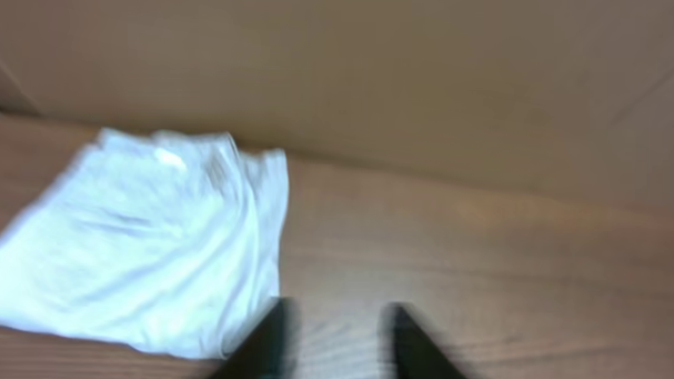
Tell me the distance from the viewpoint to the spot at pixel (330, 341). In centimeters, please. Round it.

It's 45 centimeters away.

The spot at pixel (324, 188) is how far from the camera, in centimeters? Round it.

Close to 57 centimeters.

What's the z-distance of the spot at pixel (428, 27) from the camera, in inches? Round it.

Looks like 15 inches.

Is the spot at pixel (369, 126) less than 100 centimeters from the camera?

Yes.

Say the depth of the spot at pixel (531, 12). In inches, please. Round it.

It's roughly 14 inches from the lens.

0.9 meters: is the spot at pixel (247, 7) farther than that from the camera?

No.

